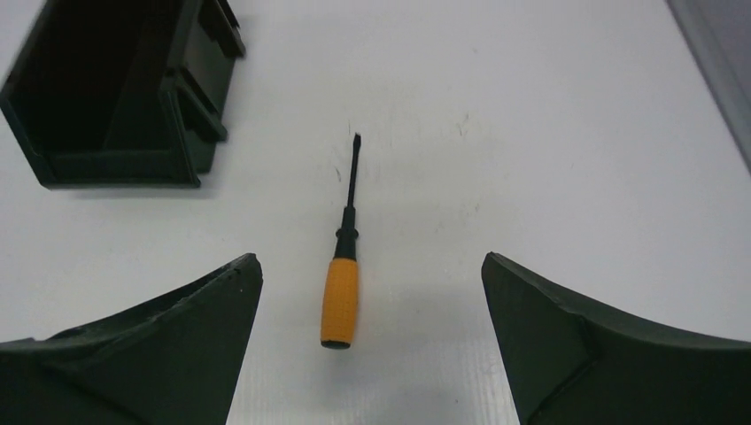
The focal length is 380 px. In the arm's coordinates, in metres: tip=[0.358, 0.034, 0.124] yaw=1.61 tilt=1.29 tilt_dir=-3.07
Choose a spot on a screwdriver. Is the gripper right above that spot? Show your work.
Screwdriver: at (340, 292)
Going straight down, the gripper lands at: (389, 306)
Gap right in the image ≈ -0.029 m
Gap up in the image ≈ 0.005 m
Image right, in the arm's axes = (cos(yaw), sin(yaw)) = (cos(1.61), sin(1.61)) = (-0.039, 0.999)
Image up, in the arm's axes = (-sin(yaw), cos(yaw)) = (-0.999, -0.039)
Move = gap right * image right + gap up * image up = -0.029 * (-0.039, 0.999) + 0.005 * (-0.999, -0.039) = (-0.004, -0.029) m
Target = tip + move = (0.358, 0.034) + (-0.004, -0.029) = (0.354, 0.005) m
Distance to move = sqrt((-0.004)^2 + (-0.029)^2) = 0.029 m
Lined up (within 0.02 m)? 0.029 >= 0.02, so no
